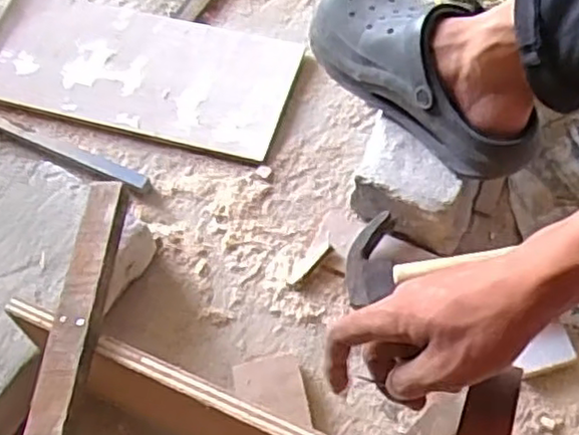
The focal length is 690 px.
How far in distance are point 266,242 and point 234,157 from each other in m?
0.115

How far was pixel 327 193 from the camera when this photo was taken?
76.3 cm

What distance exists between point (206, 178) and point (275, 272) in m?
0.145

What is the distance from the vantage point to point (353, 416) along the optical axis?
2.094 ft

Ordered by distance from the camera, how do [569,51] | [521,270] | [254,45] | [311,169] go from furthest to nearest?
[254,45] > [311,169] > [569,51] > [521,270]

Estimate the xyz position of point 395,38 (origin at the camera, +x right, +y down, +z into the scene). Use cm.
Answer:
(10.2, -17.1, 66.0)

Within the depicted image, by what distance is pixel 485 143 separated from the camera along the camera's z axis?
0.632m

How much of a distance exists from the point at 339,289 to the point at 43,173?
1.080ft

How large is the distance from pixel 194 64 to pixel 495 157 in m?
0.393

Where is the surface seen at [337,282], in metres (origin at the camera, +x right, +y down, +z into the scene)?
(0.049, 0.067, 0.705)

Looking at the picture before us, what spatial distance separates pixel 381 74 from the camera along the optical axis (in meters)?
0.673

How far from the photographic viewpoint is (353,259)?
67.6 cm

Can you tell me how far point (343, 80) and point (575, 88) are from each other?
0.783 ft

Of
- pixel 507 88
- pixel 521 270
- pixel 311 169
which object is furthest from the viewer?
pixel 311 169

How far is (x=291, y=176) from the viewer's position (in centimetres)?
77.6

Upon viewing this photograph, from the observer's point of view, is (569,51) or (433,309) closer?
(433,309)

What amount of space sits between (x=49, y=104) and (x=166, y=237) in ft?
0.789

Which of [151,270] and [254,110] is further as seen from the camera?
[254,110]

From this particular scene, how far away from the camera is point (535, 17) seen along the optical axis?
1.772 ft

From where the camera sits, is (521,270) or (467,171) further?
(467,171)

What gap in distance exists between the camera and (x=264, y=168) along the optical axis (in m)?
0.779

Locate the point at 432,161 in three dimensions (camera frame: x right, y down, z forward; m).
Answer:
(0.142, -0.056, 0.682)

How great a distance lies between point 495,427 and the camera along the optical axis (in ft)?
1.438
